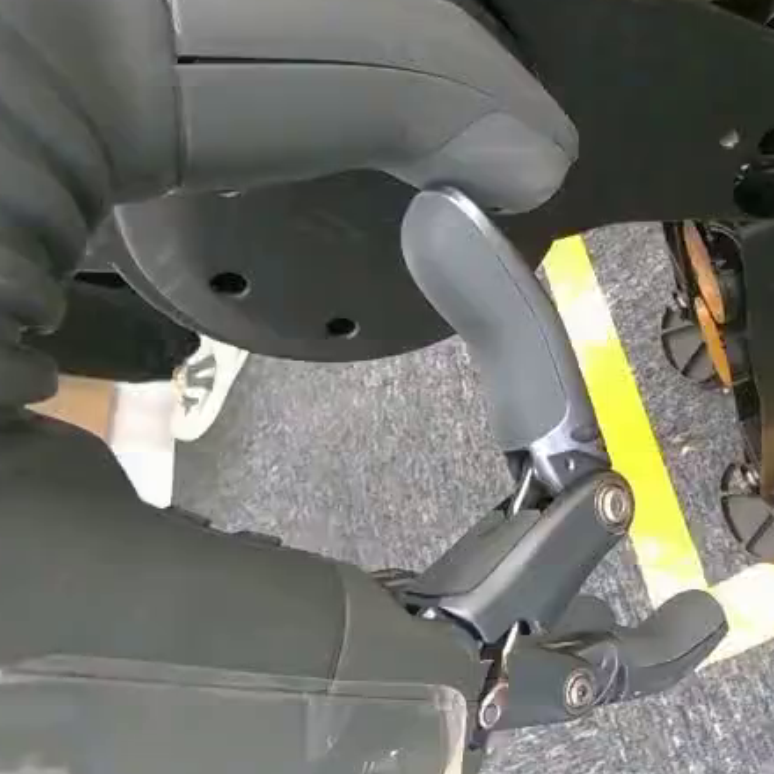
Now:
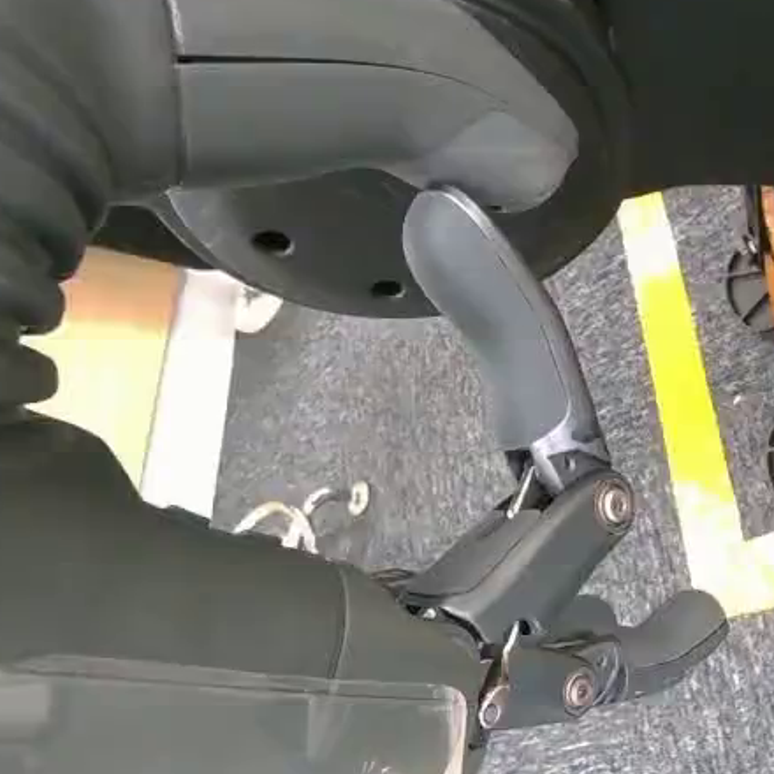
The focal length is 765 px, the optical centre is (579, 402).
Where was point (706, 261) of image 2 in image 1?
[639, 321]
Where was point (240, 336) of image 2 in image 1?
[179, 445]
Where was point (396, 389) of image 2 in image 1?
[346, 480]
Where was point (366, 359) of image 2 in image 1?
[313, 454]
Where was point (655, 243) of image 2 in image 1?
[588, 310]
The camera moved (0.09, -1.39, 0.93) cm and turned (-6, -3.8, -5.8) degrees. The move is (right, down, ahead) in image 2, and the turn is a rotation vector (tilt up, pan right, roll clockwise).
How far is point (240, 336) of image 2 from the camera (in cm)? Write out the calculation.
In image 1: (179, 445)
Lens distortion: small
With the camera's turn undone = (179, 445) rotated by (6, 3.8, 5.8) degrees = (242, 328)
Shift in y = 328 - 336 = -8 px, too small to triangulate
Depth by eye ~ 134.1 cm
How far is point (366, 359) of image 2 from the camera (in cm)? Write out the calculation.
In image 1: (313, 454)
Lens distortion: small
With the camera's turn undone = (313, 454) rotated by (6, 3.8, 5.8) degrees = (369, 350)
Shift in y = 350 - 359 = -9 px, too small to triangulate
Depth by eye ~ 104.7 cm
